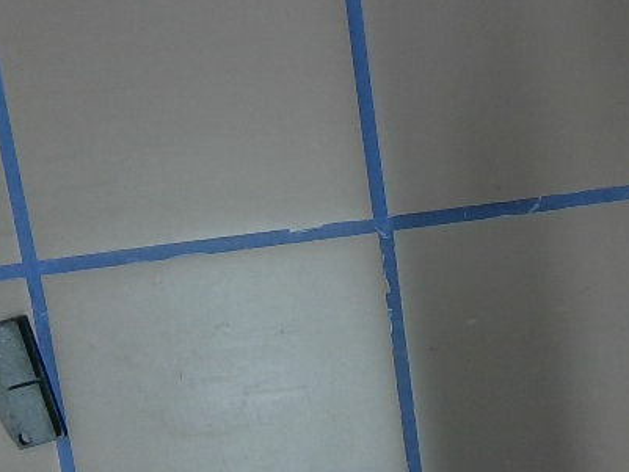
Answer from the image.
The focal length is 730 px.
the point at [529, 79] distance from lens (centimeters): 47.2
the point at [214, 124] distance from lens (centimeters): 49.2
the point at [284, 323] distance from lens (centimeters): 50.0
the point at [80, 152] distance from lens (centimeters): 50.1
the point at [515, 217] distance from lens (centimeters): 48.0
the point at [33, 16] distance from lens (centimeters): 49.5
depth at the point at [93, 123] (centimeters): 49.9
